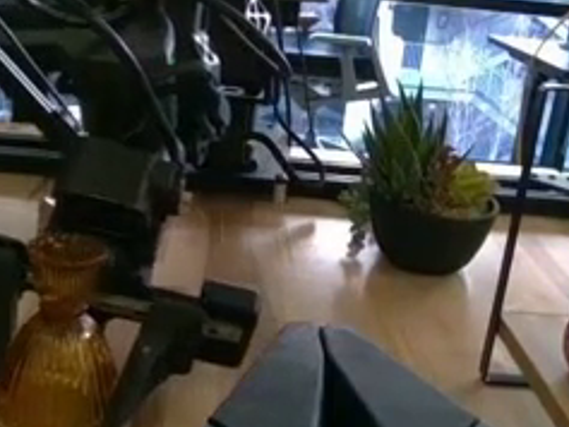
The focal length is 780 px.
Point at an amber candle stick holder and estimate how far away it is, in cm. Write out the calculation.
Pixel: (61, 373)
Edges: (21, 331), (112, 353)
Apparent size = sqrt((112 - 21)^2 + (353 - 331)^2) = 94 px
Physical size: about 4.7 cm
Depth = focal length * physical size / apparent size = 780 * 4.7 / 94 = 39.0 cm
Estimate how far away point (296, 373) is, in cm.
8.7
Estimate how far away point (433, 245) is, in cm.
60.2
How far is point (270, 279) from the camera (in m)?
0.59
